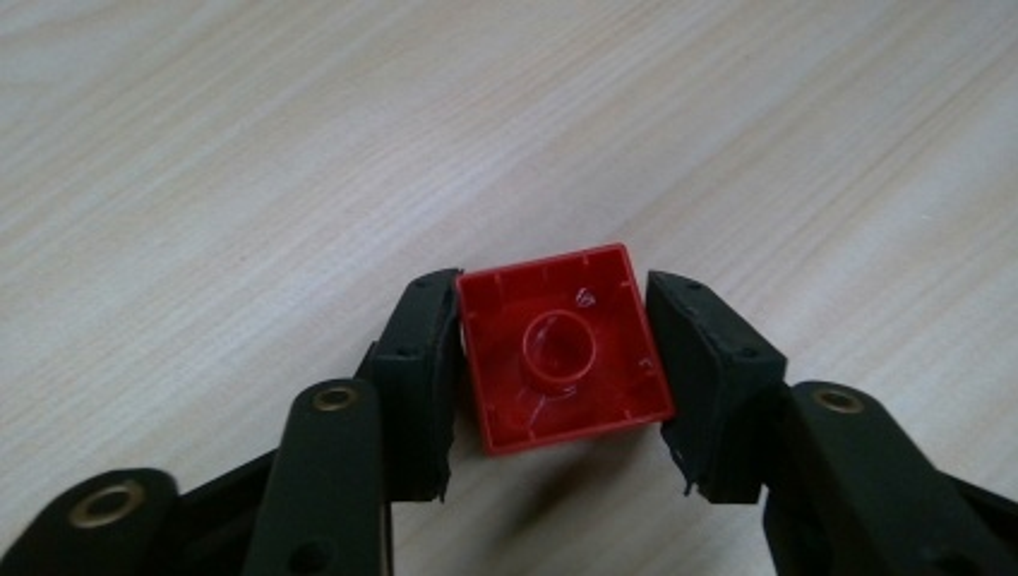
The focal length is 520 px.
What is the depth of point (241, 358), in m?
0.114
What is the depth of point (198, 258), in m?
0.122
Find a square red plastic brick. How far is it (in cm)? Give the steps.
Location: (570, 385)
Endpoints: (471, 366), (648, 331)
Size in pixels = √((648 - 471)² + (366 - 331)²) = 180 px
Real size ≈ 3.1 cm
Depth = focal length · real size / size in pixels = 520 · 3.1 / 180 = 9.0 cm
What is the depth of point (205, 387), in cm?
11.2
